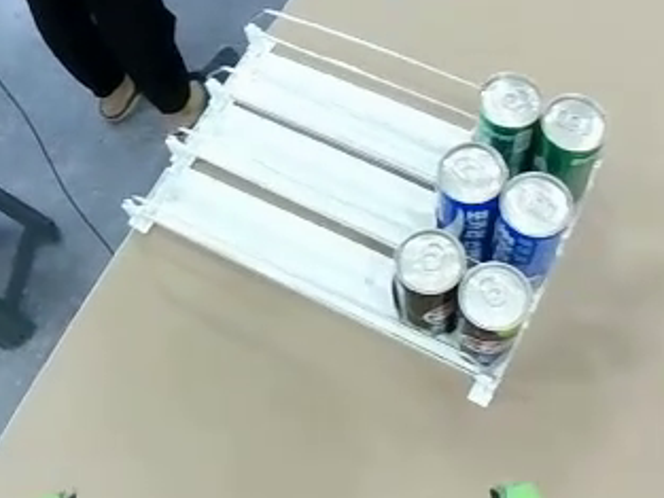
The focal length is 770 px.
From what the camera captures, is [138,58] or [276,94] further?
[138,58]

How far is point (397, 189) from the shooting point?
0.708 metres

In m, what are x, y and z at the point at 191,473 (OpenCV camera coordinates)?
(-0.121, 0.196, 0.636)

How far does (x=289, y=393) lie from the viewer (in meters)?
0.655

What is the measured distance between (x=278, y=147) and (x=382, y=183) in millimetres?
110

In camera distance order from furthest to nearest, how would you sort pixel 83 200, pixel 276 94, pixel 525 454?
pixel 83 200
pixel 276 94
pixel 525 454

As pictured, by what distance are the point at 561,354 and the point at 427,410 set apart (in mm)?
126

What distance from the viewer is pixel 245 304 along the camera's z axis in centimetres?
68.9

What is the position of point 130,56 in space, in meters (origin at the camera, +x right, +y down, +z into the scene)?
(-0.407, -0.395, 1.481)

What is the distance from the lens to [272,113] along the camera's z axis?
29.74 inches

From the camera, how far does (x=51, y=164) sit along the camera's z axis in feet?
6.099

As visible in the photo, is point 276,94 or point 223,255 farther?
point 276,94

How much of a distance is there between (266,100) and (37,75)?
146.9 centimetres

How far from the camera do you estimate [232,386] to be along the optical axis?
0.662 meters

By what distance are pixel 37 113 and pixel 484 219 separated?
167.2 centimetres

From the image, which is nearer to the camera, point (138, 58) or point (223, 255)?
point (223, 255)

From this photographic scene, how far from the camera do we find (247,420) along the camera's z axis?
65.0 cm

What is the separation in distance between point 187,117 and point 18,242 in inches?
20.38

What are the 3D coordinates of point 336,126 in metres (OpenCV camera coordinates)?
(0.005, -0.121, 0.741)

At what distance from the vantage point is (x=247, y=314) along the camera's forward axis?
68.5 centimetres

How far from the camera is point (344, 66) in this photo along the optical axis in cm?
77.0

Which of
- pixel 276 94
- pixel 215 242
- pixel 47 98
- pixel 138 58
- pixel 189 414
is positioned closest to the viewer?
pixel 189 414

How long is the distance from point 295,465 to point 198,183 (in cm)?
28.8
